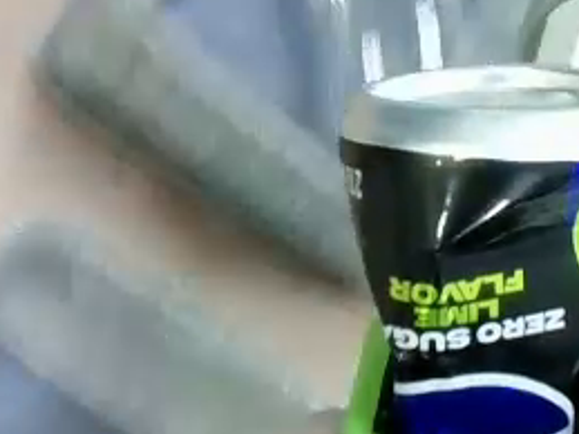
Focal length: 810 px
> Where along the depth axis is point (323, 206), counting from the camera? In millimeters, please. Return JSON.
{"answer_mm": 330}
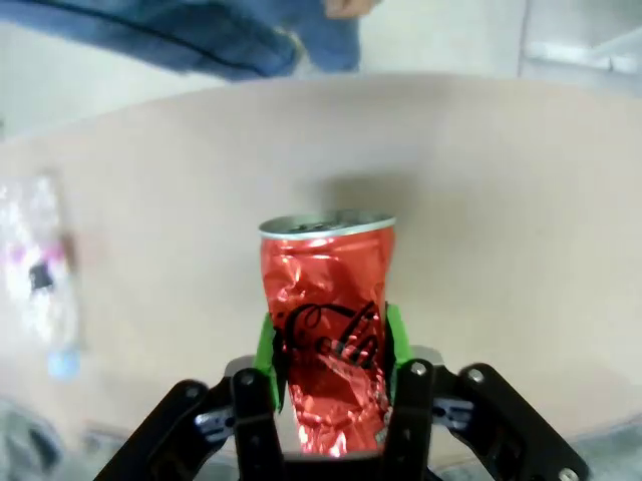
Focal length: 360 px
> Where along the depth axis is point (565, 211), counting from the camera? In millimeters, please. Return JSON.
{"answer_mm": 197}
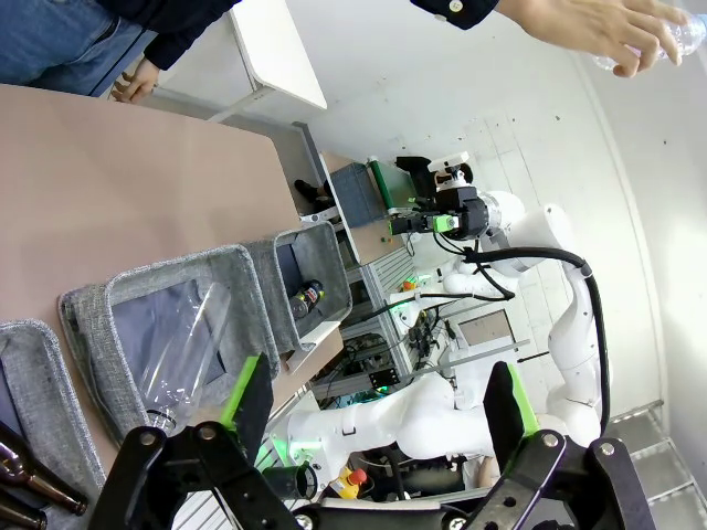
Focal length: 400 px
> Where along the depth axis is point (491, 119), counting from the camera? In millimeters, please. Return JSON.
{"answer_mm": 3021}
